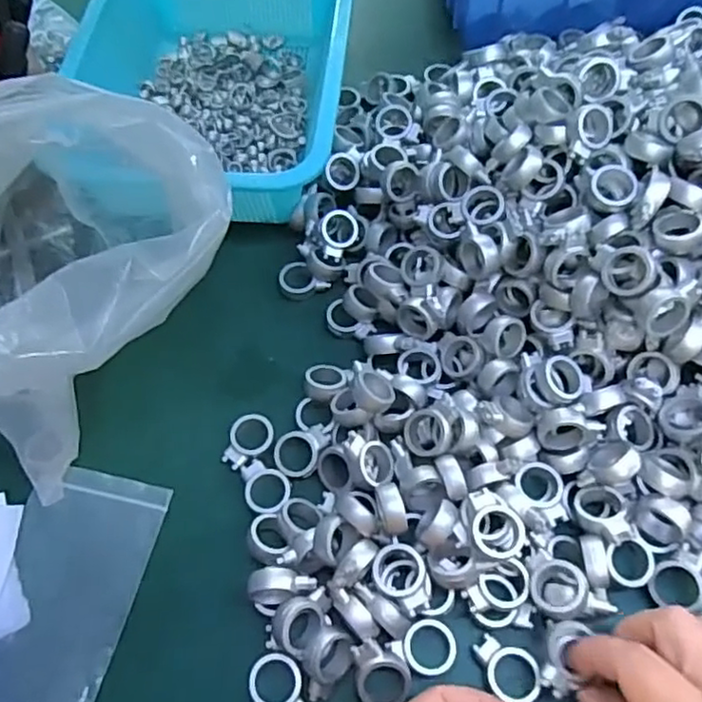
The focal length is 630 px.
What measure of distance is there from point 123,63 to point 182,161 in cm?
23.5

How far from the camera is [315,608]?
0.31 meters

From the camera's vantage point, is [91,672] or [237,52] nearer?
[91,672]

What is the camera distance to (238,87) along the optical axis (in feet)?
1.66

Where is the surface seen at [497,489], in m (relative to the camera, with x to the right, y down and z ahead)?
(0.077, 0.073, 0.339)

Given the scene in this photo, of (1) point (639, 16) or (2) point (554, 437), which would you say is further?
(1) point (639, 16)

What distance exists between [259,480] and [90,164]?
0.20 metres

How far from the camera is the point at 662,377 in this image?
366 millimetres

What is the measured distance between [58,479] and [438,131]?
0.33 metres

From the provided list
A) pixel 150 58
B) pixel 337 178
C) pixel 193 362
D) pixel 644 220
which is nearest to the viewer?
pixel 644 220

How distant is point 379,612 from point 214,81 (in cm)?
42.1

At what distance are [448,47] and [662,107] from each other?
0.826ft

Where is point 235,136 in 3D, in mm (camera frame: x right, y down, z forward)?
(-88, -162, 477)

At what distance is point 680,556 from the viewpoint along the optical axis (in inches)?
12.83

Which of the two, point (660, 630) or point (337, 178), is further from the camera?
point (337, 178)

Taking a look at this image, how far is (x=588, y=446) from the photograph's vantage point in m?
0.35

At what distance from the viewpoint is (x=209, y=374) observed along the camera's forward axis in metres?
0.38

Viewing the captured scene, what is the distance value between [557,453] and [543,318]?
82mm

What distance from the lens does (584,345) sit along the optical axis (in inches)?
14.15

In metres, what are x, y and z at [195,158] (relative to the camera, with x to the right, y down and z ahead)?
(-0.075, -0.092, 0.302)

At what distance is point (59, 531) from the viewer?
352 millimetres

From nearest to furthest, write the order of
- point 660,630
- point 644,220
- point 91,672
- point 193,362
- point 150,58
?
1. point 660,630
2. point 91,672
3. point 644,220
4. point 193,362
5. point 150,58

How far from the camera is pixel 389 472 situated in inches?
13.99
